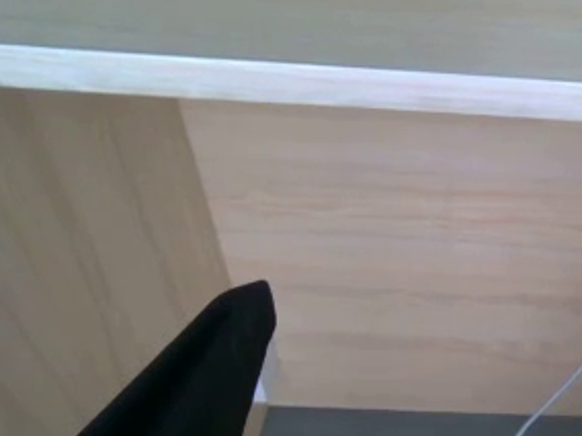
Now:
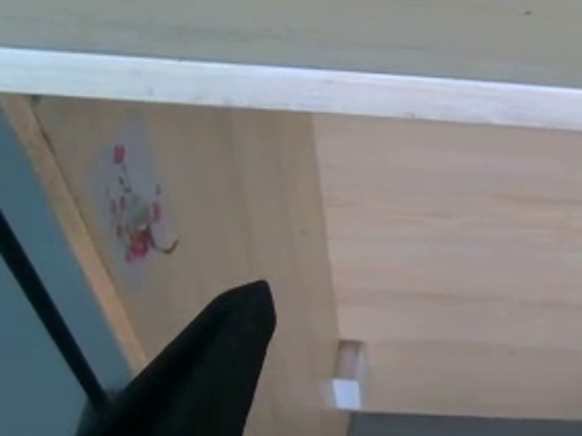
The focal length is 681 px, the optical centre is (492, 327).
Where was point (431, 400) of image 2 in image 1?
[345, 393]
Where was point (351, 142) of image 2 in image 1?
[220, 132]
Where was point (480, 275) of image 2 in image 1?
[371, 265]
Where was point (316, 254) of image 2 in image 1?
[194, 244]
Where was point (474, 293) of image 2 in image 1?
[368, 284]
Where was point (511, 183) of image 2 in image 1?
[385, 172]
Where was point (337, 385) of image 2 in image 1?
hidden
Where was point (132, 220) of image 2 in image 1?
out of view
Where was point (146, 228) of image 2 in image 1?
out of view
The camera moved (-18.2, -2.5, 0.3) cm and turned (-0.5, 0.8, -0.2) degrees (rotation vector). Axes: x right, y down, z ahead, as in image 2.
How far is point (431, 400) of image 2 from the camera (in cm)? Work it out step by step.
In image 1: (345, 393)
Lens distortion: small
Without the rotation = (345, 393) rotated by (0.5, -0.8, 0.2) degrees = (335, 387)
Shift in x = 335 - 431 = -96 px
Pixels from centre = 335 - 492 = -157 px
Depth = (focal length × move right - pixels from centre × move ahead) / shift = (681 × (-18.2) - (-157) × 0.3) / (-96) = (-12394.2 - (-47.1)) / (-96) = -12347.1 / (-96) = 128.6 cm
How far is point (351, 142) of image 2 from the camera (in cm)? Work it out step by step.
In image 1: (220, 132)
Lens distortion: small
Without the rotation = (220, 132) rotated by (0.5, -0.8, 0.2) degrees = (209, 123)
Shift in x = 209 - 351 = -142 px
Pixels from centre = 209 - 492 = -283 px
Depth = (focal length × move right - pixels from centre × move ahead) / shift = (681 × (-18.2) - (-283) × 0.3) / (-142) = (-12394.2 - (-84.9)) / (-142) = -12309.3 / (-142) = 86.7 cm
